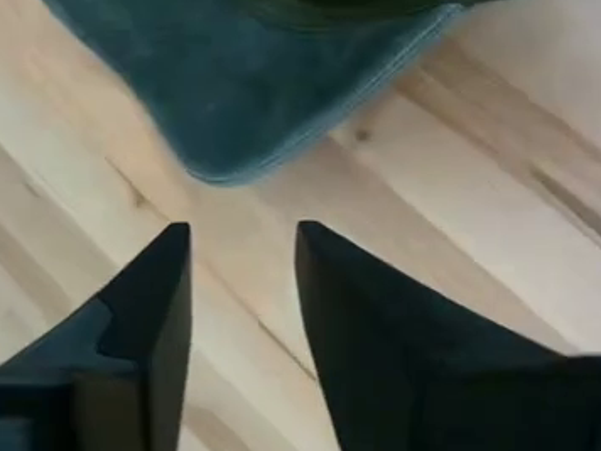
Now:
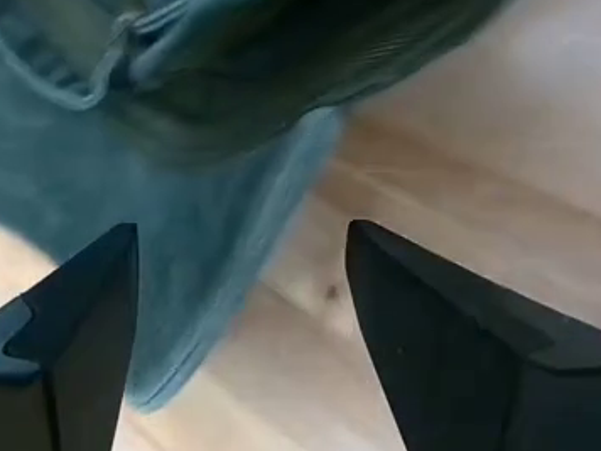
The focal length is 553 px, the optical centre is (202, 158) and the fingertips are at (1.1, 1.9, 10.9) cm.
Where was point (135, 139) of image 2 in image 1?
[253, 3]
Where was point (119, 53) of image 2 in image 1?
out of view
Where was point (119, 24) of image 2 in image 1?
out of view
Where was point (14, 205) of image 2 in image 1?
[111, 32]
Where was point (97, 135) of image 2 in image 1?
out of view
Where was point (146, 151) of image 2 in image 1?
[260, 13]
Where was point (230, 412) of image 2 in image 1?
[255, 212]
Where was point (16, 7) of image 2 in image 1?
out of view
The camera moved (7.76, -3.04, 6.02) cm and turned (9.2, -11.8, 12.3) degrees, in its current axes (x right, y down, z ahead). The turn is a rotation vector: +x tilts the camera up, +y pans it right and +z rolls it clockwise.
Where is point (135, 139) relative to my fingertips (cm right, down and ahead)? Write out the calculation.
In image 1: (253, 3)
Lens distortion: small
Corrected for the turn = (253, 3) rotated by (-9.2, 11.8, -12.3) degrees = (342, 72)
Parallax in x = 342 − 135 = 207 px
Pixels from centre = 342 − 202 = 140 px
Depth = (focal length × move right − pixels from centre × move ahead) ÷ parallax = (553 × 7.76 − 140 × 6.02) ÷ 207 = (4291.28 − 842.8) ÷ 207 = 3448.48 ÷ 207 = 16.7 cm
Right of the camera = (x − centre x) × depth ÷ focal length = (135 − 202) × 16.7 ÷ 553 = -2.0 cm
Down from the camera = (y − centre y) × depth ÷ focal length = (139 − 158) × 16.7 ÷ 553 = -0.6 cm
Offset = (right, down, depth) − fingertips = (-2.0, -0.6, 16.7) − (1.1, 1.9, 10.9) = (-3.1, -2.5, 5.8) cm
Between the fingers? no
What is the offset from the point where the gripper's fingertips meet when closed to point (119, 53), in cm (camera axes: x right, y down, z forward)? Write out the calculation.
In image 1: out of view, so can't triangulate
Depth ≈ 15.5 cm
Right of the camera = (x − centre x) × depth ÷ focal length = (119 − 202) × 15.5 ÷ 553 = -2.3 cm
Down from the camera = (y − centre y) × depth ÷ focal length = (53 − 158) × 15.5 ÷ 553 = -2.9 cm
Offset = (right, down, depth) − fingertips = (-2.3, -2.9, 15.5) − (1.1, 1.9, 10.9) = (-3.4, -4.8, 4.6) cm
Between the fingers? no
